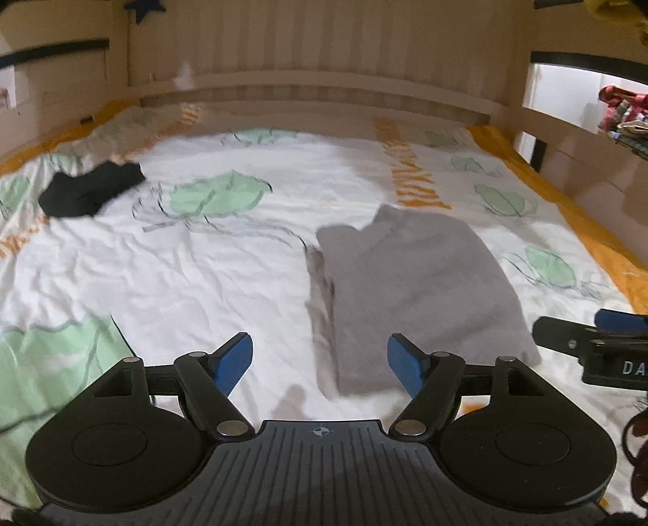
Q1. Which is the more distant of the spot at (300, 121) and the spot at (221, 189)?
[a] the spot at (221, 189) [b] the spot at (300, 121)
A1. b

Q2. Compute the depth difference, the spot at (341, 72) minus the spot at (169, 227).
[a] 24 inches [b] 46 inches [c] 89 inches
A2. a

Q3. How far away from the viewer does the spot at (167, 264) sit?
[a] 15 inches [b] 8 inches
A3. a

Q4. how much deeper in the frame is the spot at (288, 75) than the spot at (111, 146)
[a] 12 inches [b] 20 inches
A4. a

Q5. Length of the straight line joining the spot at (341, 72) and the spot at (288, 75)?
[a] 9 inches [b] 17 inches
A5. a

